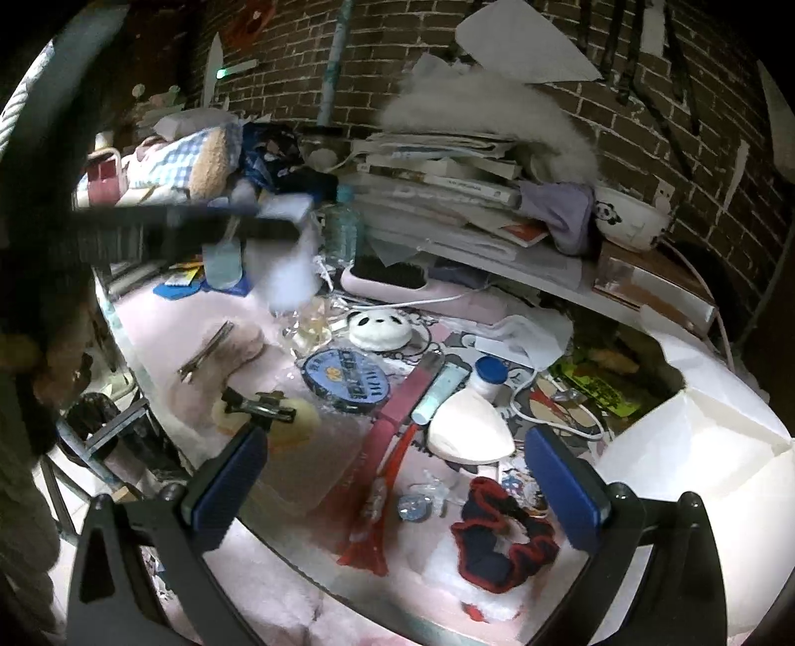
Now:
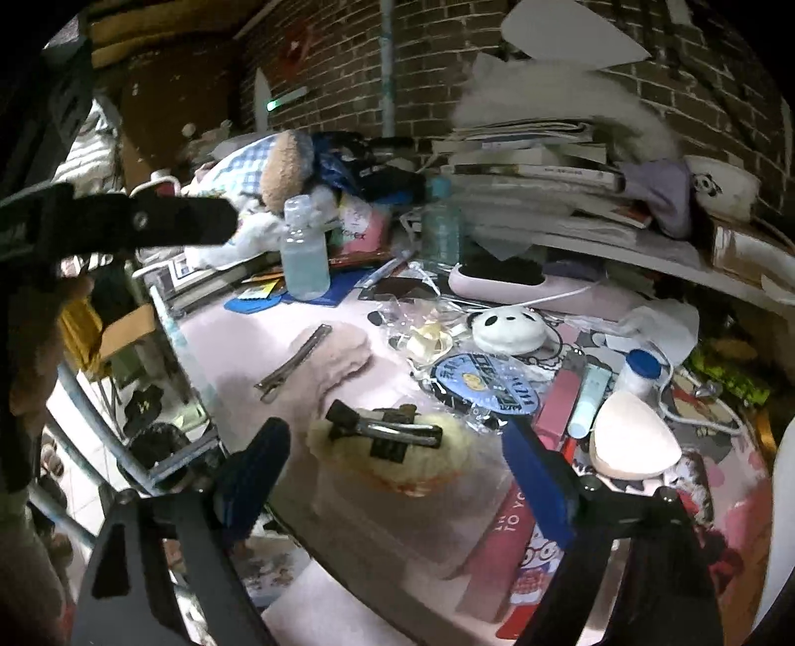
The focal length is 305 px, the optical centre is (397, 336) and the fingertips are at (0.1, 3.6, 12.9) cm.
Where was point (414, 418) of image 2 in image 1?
[280, 401]
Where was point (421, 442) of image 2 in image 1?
[281, 418]
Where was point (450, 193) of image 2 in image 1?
[355, 197]
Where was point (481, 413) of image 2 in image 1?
[333, 399]
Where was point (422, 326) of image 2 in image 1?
[306, 323]
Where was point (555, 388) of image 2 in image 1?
[406, 382]
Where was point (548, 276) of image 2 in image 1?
[431, 280]
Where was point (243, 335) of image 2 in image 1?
[167, 322]
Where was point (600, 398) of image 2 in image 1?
[449, 394]
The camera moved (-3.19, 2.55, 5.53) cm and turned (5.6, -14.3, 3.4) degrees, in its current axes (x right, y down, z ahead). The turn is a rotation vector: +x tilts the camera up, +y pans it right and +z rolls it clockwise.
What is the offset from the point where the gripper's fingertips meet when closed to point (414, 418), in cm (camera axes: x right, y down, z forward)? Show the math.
In image 1: (280, 401)
Lens distortion: too large to triangulate
Depth by eye ~ 12.8 cm
Right of the camera = (x - centre x) * depth / focal length = (414 - 397) * 12.8 / 305 = 0.7 cm
Down from the camera = (y - centre y) * depth / focal length = (418 - 336) * 12.8 / 305 = 3.4 cm
From the fingertips = (right, down, depth) - fingertips = (0.7, 3.4, 12.8) - (0.1, 3.6, 12.9) = (0.6, -0.2, -0.1) cm
If I closed now, would that point be between the fingertips? yes
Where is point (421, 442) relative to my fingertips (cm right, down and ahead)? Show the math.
In image 1: (281, 418)
Lens distortion: too large to triangulate
Depth by eye ~ 11.3 cm
Right of the camera ~ 0.9 cm
Down from the camera ~ 4.1 cm
From the fingertips = (right, down, depth) - fingertips = (0.9, 4.1, 11.3) - (0.1, 3.6, 12.9) = (0.8, 0.5, -1.6) cm
If I closed now, would that point be between the fingertips? yes
